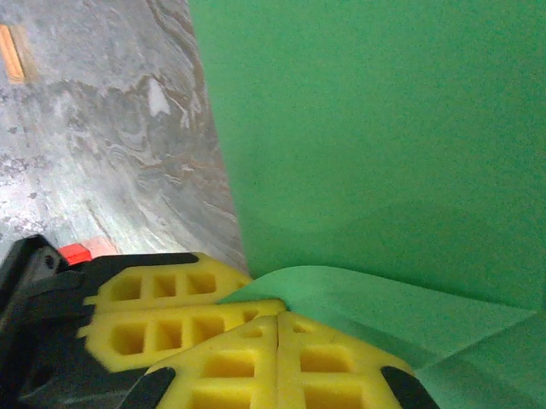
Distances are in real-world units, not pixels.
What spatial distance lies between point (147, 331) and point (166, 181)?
0.305 ft

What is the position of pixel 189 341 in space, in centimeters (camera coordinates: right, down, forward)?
(-2.5, 4.1, 10.0)

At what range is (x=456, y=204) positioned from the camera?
0.07 m

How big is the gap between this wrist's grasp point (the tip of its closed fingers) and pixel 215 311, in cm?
2.3

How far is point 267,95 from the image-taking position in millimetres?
104

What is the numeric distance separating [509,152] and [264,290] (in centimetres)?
7.8

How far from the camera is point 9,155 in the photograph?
563 millimetres

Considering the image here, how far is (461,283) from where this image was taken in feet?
0.24

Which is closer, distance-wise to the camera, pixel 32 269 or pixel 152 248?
pixel 32 269

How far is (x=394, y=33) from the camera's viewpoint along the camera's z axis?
70mm

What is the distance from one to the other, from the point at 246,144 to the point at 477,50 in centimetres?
7.5

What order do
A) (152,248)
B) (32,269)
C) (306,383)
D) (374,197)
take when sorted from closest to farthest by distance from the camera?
(306,383)
(374,197)
(32,269)
(152,248)

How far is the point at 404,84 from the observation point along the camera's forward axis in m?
0.07

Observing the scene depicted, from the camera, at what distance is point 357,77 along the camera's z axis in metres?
0.08

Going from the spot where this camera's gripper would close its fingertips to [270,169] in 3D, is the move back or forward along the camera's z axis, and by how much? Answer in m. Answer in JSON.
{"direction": "forward", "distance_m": 0.018}

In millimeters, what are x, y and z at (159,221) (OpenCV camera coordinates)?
(-69, 10, 200)

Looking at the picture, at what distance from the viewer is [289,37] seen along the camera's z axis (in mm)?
91

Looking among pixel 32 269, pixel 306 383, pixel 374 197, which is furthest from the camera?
pixel 32 269

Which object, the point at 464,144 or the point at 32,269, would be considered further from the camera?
the point at 32,269

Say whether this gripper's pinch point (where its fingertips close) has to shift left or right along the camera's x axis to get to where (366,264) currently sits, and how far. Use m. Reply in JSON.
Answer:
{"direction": "right", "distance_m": 0.025}

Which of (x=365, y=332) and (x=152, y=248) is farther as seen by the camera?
(x=152, y=248)

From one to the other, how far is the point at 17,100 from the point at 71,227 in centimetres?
23.1

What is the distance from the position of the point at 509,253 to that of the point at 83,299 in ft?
0.39

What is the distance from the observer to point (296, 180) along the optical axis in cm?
10.4

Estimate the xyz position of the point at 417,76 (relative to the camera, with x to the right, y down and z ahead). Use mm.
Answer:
(30, -27, 69)

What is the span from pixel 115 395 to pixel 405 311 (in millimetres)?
77

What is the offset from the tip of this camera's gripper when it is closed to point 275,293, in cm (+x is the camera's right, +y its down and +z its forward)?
(-0.1, -0.7, 1.5)
